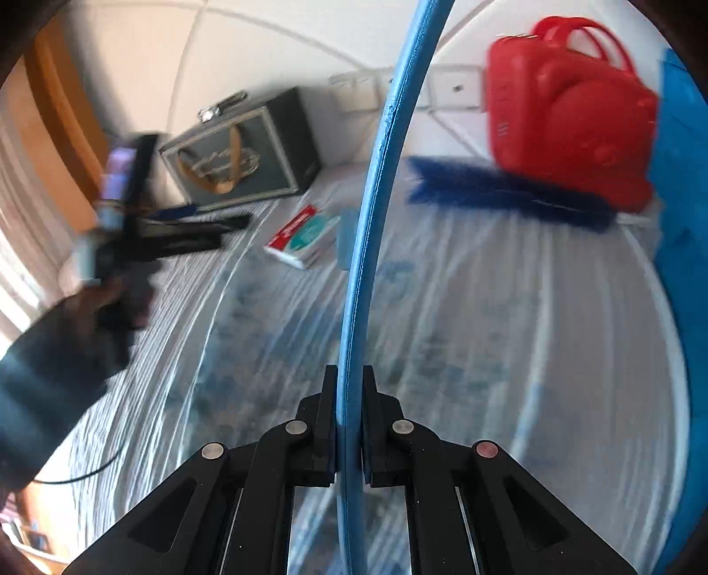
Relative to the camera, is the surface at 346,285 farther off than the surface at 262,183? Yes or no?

No

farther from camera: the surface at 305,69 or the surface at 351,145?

The surface at 351,145

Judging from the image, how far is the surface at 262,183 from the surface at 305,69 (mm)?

227 mm

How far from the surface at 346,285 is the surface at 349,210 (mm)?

140 mm

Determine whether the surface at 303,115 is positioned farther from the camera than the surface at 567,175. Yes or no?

Yes

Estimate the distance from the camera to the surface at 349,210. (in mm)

381 mm

